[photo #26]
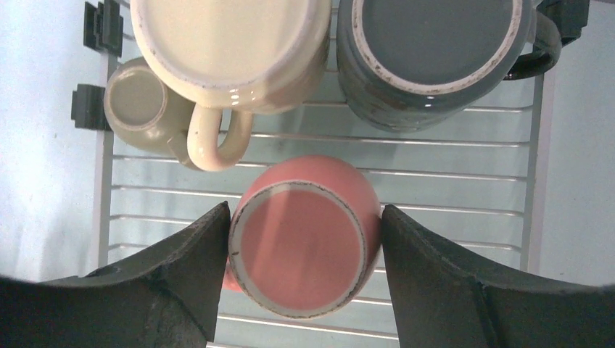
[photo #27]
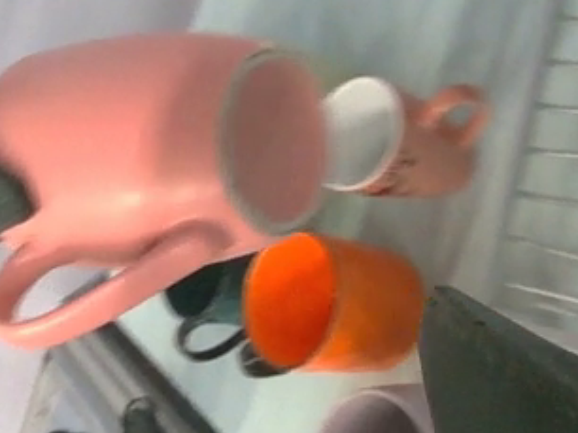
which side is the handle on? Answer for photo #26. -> left
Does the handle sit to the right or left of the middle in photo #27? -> left
